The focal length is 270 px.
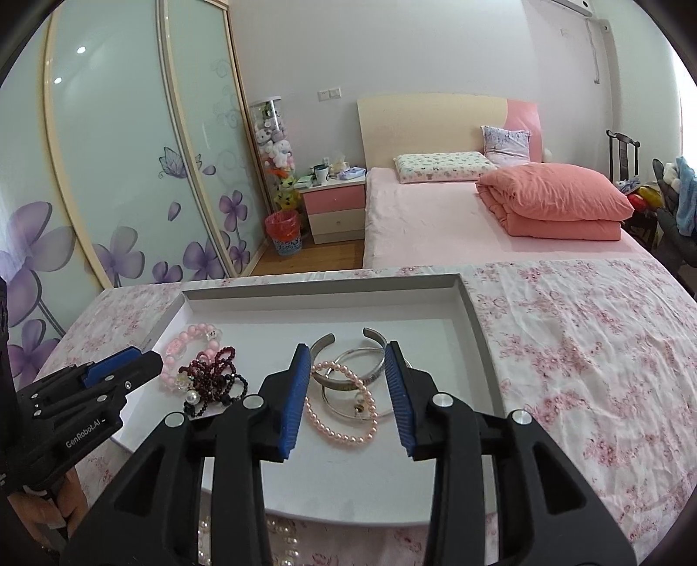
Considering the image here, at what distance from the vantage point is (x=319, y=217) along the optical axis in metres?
1.911

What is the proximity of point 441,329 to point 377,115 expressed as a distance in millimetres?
1933

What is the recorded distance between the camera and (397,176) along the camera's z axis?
167.6 cm

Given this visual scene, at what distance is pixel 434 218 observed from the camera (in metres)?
1.127

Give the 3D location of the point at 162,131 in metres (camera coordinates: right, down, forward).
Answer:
(-0.952, -0.778, 0.974)

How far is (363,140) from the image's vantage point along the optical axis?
179.6cm

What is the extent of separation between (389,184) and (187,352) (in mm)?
1549

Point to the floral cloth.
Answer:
(588, 348)

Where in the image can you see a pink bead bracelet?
(183, 342)

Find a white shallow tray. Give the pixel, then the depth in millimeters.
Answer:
(471,322), 204 millimeters

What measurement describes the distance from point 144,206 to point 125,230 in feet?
0.554

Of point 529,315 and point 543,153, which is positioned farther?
point 543,153

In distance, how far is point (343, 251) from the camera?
1.892 m

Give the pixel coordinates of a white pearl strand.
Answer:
[292, 540]

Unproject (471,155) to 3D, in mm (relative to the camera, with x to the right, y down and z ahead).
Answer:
(873, -898, 1604)

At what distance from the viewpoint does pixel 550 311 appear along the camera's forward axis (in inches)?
8.55

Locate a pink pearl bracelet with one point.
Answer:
(349,392)

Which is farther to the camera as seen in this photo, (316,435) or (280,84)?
(280,84)

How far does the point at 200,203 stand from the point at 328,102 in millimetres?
1207

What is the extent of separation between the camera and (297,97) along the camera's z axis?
1690mm

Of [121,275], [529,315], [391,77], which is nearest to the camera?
[529,315]

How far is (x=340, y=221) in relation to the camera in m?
1.910
